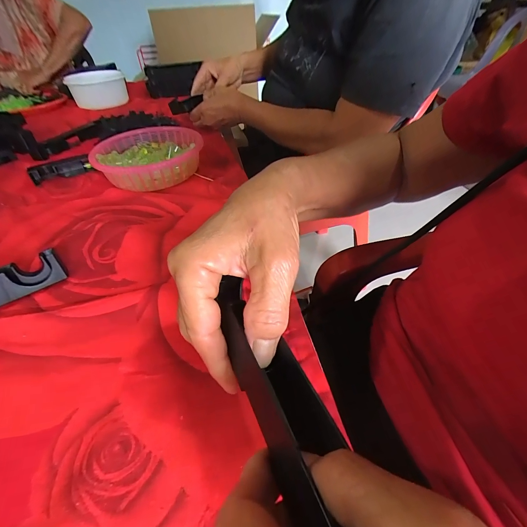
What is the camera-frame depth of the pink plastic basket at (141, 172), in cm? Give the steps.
Edge pixels: (88, 161), (203, 143)
True span across the view ≈ 19.0 cm
Span in the image = √((203 - 88)² + (161 - 143)²) = 116 px
Focal length ≈ 280 px
Distance from the camera = focal length · true span / span in the image = 280 · 19.0 / 116 = 45.9 cm
